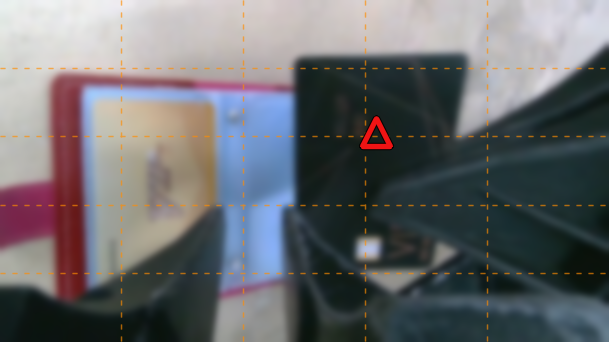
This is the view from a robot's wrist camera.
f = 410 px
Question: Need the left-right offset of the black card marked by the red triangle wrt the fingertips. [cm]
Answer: 4.2 right

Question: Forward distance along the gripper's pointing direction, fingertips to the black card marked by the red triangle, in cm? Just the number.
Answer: 1.3

